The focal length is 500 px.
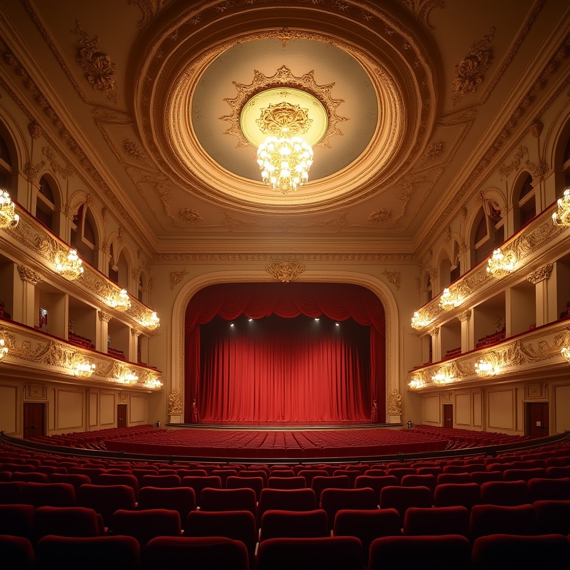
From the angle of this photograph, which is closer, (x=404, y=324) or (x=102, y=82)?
(x=102, y=82)

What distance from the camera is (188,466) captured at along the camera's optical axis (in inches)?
241

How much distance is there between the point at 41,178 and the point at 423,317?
533 inches

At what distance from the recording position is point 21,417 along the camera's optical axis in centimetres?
1112

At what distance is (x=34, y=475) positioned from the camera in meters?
4.41

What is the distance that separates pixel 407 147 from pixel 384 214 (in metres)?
5.05

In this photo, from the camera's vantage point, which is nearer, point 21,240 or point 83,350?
point 21,240

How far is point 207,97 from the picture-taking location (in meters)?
12.2

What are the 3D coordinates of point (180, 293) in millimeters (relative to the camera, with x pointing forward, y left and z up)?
(20766, 4337, -334)

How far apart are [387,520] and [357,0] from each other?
28.8 ft

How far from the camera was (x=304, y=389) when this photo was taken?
2459cm

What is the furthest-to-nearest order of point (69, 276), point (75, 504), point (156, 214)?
point (156, 214)
point (69, 276)
point (75, 504)

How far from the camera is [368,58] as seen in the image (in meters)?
10.4

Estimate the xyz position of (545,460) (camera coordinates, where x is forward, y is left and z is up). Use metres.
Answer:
(5.55, -2.87, -1.93)

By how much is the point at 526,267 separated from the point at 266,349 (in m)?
15.6

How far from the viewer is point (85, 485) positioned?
3.69 meters

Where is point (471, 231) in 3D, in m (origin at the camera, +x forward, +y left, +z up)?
(15.12, -5.62, 1.62)

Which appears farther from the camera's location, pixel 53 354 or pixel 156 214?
pixel 156 214

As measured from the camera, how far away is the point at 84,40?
942 centimetres

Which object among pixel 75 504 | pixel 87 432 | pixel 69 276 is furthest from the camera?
pixel 87 432

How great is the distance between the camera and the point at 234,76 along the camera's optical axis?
1162 centimetres

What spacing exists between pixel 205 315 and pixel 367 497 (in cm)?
1838

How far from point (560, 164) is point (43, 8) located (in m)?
10.2
